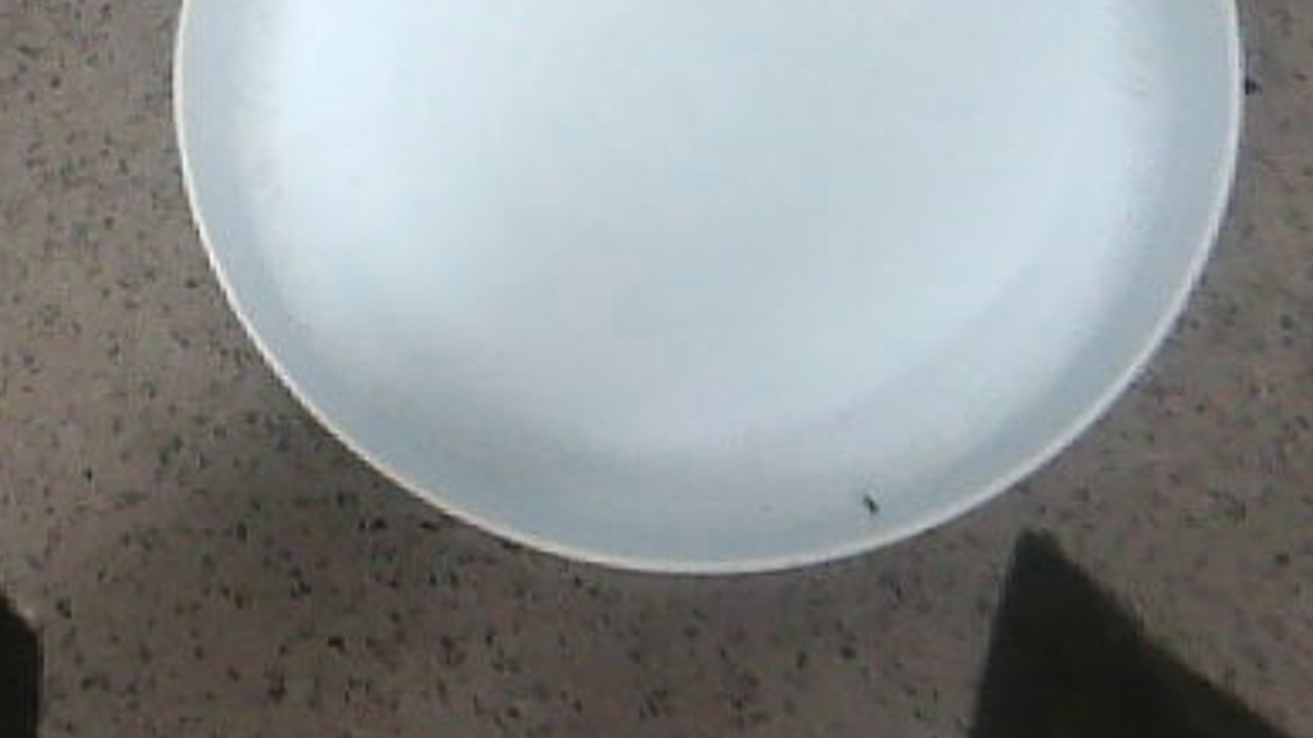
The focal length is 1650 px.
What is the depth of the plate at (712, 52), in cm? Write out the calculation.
Physical size ≈ 18.3 cm
Edges: (177, 82), (1240, 82)
Size in the image = 1240 - 177 = 1063 px
Depth = focal length × physical size / size in the image = 1650 × 18.3 / 1063 = 28.4 cm
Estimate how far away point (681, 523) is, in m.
0.277
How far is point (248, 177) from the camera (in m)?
0.295
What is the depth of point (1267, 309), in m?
0.292
